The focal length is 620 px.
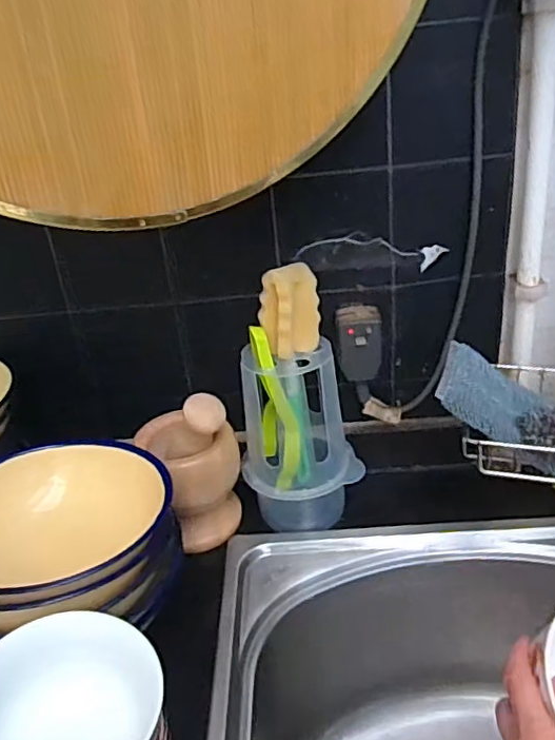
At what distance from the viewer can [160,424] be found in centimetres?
63.5

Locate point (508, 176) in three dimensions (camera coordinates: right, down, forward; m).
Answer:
(0.208, -0.175, 0.559)

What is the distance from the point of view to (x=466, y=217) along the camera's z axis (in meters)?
0.575

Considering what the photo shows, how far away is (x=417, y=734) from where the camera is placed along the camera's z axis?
63.9 cm

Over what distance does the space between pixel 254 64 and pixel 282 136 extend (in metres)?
0.052

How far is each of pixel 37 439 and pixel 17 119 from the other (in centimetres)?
38.3

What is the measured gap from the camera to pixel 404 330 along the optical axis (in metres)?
0.632

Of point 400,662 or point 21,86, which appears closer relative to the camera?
point 21,86

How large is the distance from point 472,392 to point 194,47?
329mm

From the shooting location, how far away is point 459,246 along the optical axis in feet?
1.934

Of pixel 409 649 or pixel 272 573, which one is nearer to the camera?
pixel 272 573

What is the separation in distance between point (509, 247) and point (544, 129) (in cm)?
11.3

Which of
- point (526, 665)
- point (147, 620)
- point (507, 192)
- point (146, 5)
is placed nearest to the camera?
point (146, 5)

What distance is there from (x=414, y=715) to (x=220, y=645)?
10.03 inches

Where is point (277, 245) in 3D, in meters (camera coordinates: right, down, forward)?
(0.000, -0.120, 0.589)

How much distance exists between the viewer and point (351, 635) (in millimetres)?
656

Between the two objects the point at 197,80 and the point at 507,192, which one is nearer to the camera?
the point at 197,80

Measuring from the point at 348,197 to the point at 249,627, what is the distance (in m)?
0.391

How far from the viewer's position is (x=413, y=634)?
67.7 centimetres

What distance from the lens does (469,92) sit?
1.717 feet

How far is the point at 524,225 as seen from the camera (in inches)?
22.10

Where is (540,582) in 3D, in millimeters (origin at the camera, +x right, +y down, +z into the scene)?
(282, 227, 689)

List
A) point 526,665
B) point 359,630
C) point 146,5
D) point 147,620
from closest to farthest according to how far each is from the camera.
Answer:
point 146,5, point 526,665, point 147,620, point 359,630
